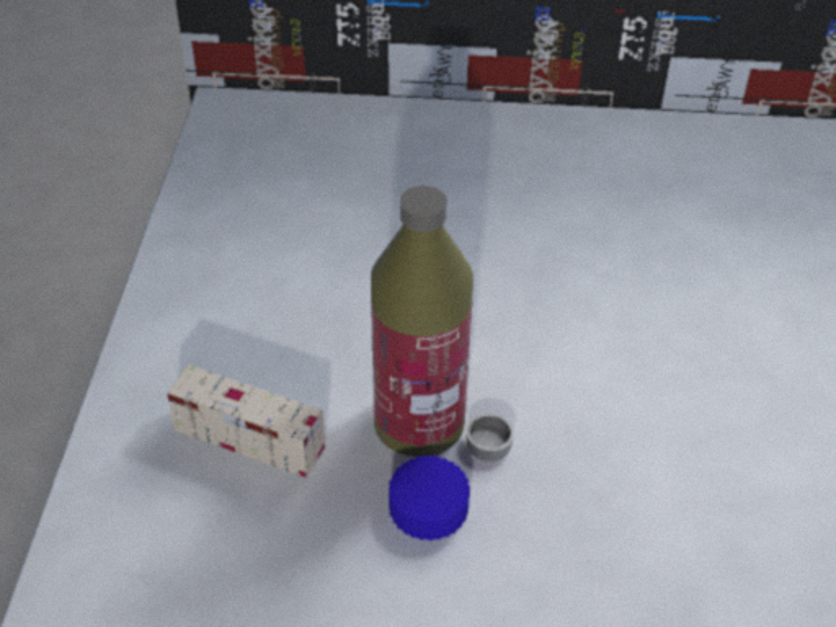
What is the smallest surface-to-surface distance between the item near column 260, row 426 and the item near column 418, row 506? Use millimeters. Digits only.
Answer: 62
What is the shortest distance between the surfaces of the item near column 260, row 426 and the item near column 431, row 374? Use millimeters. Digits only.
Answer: 40
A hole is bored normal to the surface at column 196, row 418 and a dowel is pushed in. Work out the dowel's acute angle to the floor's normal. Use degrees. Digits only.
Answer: 90
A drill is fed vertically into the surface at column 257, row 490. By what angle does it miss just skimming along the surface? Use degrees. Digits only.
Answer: 90
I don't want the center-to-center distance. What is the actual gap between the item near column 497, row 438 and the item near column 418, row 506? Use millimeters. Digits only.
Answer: 27
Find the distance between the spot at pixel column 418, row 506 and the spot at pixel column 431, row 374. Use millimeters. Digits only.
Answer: 92
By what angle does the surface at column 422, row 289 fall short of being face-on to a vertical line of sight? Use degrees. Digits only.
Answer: 63
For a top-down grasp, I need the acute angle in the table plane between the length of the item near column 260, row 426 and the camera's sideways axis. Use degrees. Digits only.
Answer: 23
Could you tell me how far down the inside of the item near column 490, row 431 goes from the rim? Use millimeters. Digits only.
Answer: 11
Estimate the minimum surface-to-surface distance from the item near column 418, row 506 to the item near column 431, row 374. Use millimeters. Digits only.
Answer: 16
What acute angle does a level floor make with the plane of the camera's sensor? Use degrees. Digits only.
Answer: 45
